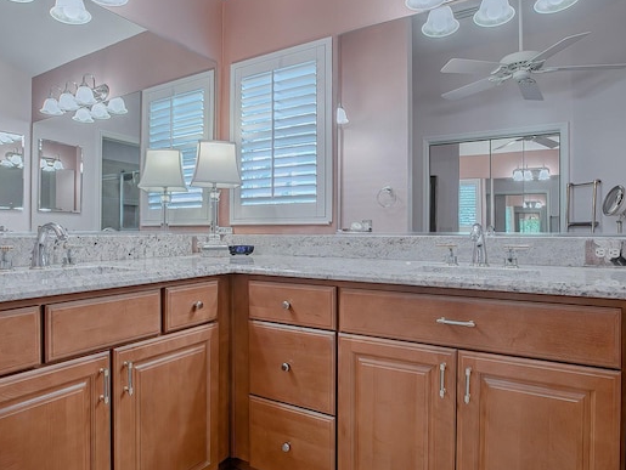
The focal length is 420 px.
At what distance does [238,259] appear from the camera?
1955mm

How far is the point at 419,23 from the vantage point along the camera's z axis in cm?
205

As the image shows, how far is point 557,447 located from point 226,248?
170cm

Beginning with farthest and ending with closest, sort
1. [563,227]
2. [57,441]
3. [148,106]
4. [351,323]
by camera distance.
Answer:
[148,106] > [563,227] > [351,323] > [57,441]

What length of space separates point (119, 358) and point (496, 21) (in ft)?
6.52

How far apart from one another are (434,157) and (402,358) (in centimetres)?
103

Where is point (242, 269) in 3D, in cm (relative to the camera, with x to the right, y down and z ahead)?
(-28, 13, 161)

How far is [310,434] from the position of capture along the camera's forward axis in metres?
1.49

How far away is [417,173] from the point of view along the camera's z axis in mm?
2017

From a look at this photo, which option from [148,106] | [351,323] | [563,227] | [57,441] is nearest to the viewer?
[57,441]

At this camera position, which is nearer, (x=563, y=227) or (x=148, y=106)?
(x=563, y=227)

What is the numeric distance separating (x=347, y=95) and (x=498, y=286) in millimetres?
1418

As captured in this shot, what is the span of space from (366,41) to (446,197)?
3.05ft

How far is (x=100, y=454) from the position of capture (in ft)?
3.82

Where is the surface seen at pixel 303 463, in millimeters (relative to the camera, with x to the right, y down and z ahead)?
(-37, 843, 1511)

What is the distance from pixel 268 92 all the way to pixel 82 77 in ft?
3.28

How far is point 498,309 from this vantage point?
1202 mm

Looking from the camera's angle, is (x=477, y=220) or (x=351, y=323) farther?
(x=477, y=220)

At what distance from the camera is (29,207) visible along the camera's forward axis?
64.8 inches

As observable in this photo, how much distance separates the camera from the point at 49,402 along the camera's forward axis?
3.42ft

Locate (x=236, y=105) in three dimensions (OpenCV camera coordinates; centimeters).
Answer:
(-48, -81, 259)

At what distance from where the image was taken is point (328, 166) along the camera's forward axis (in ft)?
7.44

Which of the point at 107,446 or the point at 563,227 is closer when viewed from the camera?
the point at 107,446
